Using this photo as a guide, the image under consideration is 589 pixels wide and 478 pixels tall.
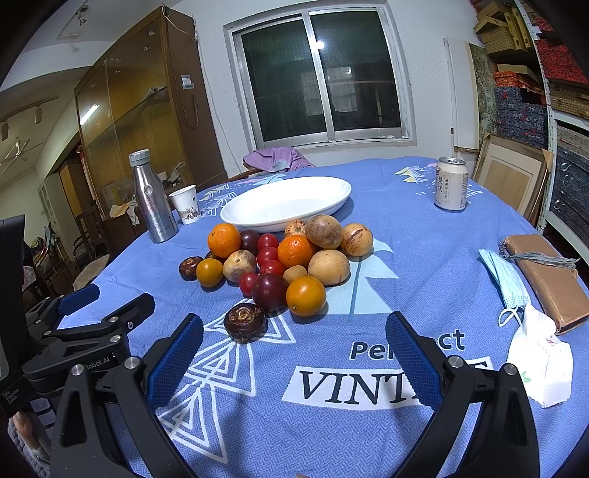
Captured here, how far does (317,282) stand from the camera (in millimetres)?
207

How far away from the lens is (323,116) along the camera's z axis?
1399mm

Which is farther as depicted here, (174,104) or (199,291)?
(174,104)

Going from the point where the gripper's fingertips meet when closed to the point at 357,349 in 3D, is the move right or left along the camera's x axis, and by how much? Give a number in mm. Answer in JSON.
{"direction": "right", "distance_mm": 49}

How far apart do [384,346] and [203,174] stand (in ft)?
4.82

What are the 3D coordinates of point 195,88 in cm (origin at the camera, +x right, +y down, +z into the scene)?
(-67.5, -108.7, 111.5)

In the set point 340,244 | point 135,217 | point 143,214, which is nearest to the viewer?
point 340,244

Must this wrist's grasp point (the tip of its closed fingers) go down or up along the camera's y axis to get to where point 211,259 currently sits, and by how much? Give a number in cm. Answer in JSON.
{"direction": "up", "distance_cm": 2.5}

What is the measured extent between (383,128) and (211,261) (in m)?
1.56

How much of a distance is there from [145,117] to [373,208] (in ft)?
5.22

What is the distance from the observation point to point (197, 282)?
298 mm

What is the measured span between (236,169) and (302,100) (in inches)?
27.80

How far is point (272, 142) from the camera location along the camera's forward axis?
5.162 feet

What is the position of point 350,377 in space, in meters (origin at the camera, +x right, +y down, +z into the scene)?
(0.041, 0.095, 0.148)

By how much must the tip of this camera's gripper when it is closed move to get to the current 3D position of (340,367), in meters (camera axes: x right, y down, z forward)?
(0.034, 0.055, 0.029)

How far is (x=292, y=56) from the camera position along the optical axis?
117.0 centimetres

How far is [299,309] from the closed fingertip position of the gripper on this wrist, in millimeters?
70

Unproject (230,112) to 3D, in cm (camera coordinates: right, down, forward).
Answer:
(-46.6, -98.5, 134.7)

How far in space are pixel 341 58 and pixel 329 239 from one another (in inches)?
62.55

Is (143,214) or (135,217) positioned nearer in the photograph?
(143,214)

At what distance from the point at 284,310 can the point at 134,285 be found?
0.28 meters

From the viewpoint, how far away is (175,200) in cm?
48.0

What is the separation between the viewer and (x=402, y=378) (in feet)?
0.44

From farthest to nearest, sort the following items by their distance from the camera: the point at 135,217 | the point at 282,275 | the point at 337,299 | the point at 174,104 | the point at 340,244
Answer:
the point at 135,217 > the point at 174,104 > the point at 340,244 > the point at 282,275 > the point at 337,299

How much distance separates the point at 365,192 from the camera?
0.47 metres

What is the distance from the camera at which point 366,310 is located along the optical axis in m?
0.20

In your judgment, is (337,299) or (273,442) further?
(337,299)
